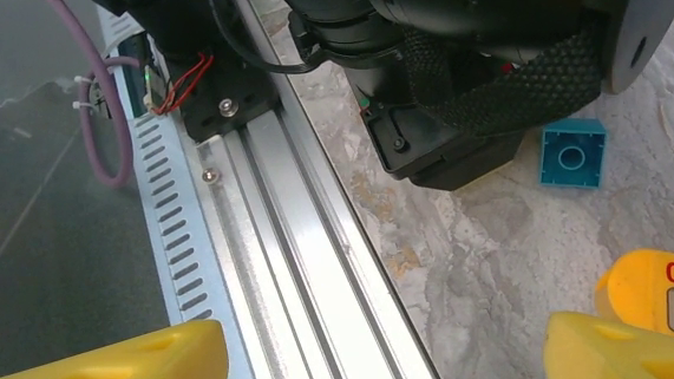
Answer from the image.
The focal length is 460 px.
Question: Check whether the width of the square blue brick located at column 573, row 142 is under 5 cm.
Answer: yes

